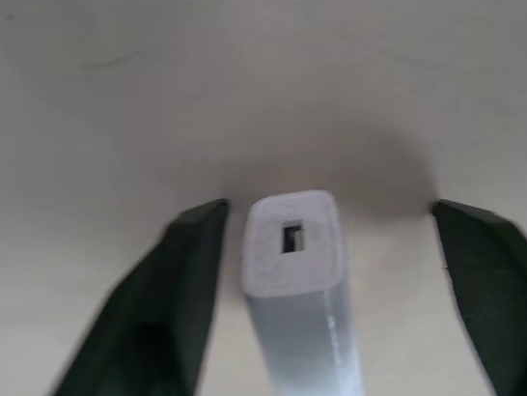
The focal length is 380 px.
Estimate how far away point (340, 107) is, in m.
0.091
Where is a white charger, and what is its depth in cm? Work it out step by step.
Position in the image: (294, 257)
Endpoints: (250, 309), (349, 297)
Apparent span = √((349 - 250)² + (309 - 297)²) = 100 px
True span ≈ 2.2 cm
Depth = focal length × true span / apparent span = 380 × 2.2 / 100 = 8.4 cm
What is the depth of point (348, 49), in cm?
8.5
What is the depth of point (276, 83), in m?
0.088
